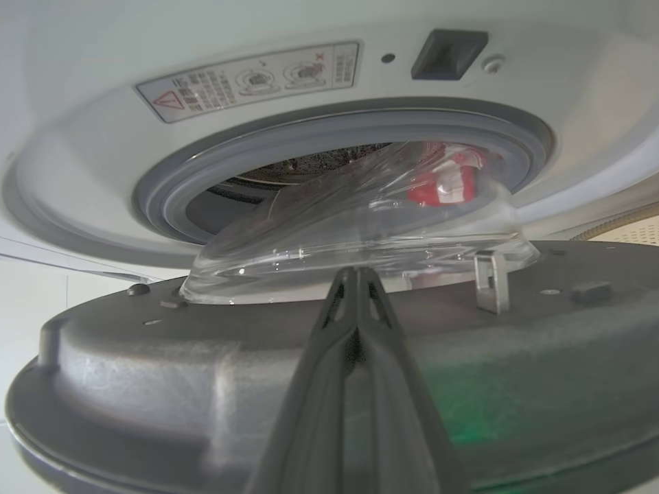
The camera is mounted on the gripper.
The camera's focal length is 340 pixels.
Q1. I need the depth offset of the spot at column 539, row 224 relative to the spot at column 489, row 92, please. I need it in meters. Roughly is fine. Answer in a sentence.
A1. The spot at column 539, row 224 is more remote from the camera than the spot at column 489, row 92 by 0.23 m.

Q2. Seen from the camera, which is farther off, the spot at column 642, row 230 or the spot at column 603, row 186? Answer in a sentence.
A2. From the camera's viewpoint, the farther of the spot at column 642, row 230 and the spot at column 603, row 186 is the spot at column 642, row 230.

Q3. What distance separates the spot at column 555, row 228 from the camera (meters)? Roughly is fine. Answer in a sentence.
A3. The scene depth at the spot at column 555, row 228 is 0.38 m.

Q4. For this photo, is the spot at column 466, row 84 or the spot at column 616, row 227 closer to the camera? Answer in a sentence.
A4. Checking the spot at column 466, row 84 against the spot at column 616, row 227, the one with less depth is the spot at column 466, row 84.

